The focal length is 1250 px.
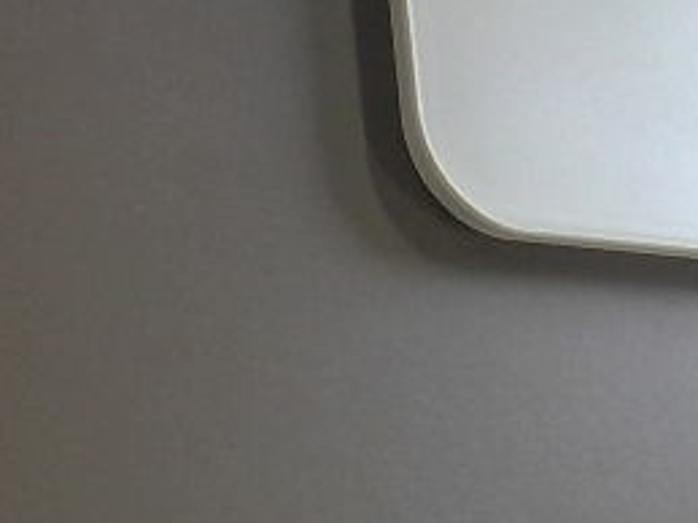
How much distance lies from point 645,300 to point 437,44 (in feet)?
0.34

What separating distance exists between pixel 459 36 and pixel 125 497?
0.606ft

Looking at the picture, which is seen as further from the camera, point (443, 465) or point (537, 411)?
point (537, 411)

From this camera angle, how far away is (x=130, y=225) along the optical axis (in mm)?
317

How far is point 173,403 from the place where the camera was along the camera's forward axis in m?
0.31

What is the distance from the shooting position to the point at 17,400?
0.28 m

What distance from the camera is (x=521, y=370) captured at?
0.38 metres

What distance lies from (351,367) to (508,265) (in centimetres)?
6.9

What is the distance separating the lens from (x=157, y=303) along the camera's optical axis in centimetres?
31.5

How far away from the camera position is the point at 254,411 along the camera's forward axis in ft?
1.05

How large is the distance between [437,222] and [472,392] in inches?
2.00

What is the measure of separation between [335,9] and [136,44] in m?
0.07

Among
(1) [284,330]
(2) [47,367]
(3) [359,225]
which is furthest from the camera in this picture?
(3) [359,225]

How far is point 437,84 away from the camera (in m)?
0.39

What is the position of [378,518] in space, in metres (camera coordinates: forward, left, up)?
(0.333, -0.008, -0.068)

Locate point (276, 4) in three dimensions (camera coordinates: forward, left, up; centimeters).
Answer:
(36.7, 2.1, 7.2)

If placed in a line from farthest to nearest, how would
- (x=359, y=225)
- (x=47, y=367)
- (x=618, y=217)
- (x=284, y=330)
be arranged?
(x=618, y=217) → (x=359, y=225) → (x=284, y=330) → (x=47, y=367)

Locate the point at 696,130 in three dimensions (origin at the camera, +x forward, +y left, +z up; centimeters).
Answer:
(45.0, -11.4, 4.2)

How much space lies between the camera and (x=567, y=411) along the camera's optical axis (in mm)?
382

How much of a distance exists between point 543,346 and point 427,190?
0.06 meters

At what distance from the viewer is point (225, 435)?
12.36 inches

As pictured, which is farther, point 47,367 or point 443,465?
point 443,465
